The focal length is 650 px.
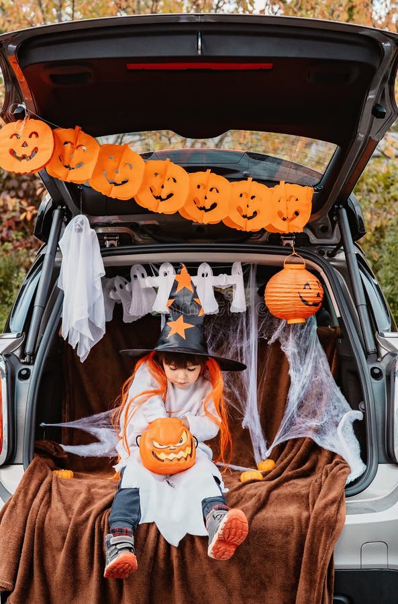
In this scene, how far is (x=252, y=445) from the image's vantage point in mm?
3518

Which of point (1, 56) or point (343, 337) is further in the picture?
point (343, 337)

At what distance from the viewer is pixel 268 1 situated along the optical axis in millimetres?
7488

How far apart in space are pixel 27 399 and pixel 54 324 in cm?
40

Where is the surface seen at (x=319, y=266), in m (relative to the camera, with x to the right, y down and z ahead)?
(0.61, -0.18, 3.25)

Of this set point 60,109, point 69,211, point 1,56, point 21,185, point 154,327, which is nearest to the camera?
point 1,56

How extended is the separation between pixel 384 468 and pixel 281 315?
102 centimetres

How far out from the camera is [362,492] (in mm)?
2439

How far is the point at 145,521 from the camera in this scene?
2.40 metres

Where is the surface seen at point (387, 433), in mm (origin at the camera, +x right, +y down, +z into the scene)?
(740, 518, 2539)

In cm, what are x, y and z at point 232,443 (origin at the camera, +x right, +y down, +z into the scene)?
(19, 78, 358)

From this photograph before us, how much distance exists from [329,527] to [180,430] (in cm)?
73

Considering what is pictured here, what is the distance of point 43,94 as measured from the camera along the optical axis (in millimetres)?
2604

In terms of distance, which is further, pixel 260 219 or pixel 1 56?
pixel 260 219

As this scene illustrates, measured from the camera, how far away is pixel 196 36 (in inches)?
88.5

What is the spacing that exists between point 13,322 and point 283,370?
145 centimetres

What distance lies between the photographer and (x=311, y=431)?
3057 millimetres

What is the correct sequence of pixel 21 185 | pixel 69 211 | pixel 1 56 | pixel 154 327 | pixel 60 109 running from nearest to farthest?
pixel 1 56 < pixel 60 109 < pixel 69 211 < pixel 154 327 < pixel 21 185

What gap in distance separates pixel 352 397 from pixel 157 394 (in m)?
0.93

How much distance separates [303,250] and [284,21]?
4.32ft

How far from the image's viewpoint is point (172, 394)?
314cm

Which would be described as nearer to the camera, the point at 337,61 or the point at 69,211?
the point at 337,61

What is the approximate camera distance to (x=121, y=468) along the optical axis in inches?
109
